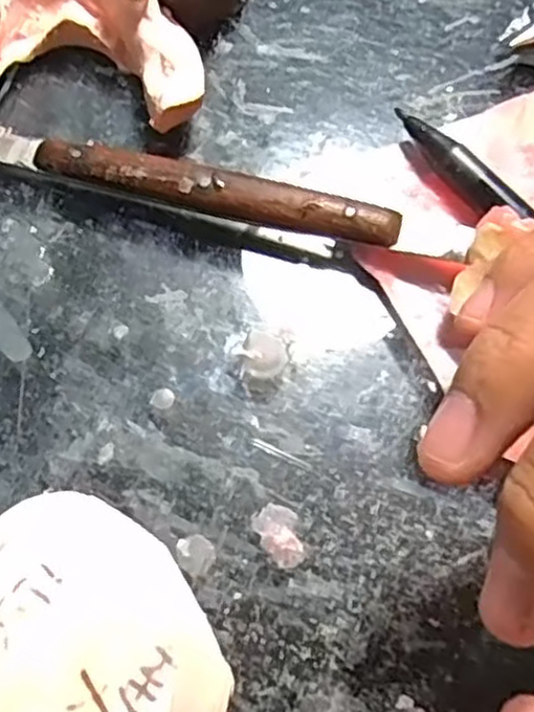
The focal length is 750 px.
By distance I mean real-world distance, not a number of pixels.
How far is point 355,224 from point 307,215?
11 mm

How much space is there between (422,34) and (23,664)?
177 millimetres

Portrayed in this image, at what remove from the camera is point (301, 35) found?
19.8 cm

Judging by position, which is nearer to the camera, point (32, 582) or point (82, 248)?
point (32, 582)

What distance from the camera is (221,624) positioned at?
0.483 ft

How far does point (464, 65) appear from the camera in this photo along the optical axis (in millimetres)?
199

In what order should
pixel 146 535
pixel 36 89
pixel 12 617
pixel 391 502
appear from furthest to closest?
pixel 36 89
pixel 391 502
pixel 146 535
pixel 12 617

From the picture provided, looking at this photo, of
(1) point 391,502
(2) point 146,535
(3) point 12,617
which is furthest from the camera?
(1) point 391,502

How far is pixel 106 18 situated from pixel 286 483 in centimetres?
12.3

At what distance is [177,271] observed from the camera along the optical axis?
0.17 metres

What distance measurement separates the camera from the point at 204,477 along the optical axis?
0.513 feet

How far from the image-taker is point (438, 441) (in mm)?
115

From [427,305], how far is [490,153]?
0.148ft

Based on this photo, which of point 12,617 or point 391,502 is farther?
point 391,502

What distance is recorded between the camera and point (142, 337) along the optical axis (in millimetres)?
164

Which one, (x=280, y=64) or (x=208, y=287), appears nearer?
(x=208, y=287)

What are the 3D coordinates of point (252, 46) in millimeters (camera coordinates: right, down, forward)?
(-4, -83, 196)

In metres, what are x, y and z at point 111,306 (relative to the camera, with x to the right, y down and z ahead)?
(-0.035, -0.011, 0.166)

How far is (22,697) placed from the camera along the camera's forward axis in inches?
4.39

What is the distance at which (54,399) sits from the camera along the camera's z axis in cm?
15.6

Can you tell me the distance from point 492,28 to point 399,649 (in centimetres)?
15.7

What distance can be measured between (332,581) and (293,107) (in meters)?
0.11

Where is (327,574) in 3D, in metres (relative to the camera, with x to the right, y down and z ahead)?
(0.011, 0.042, 0.152)
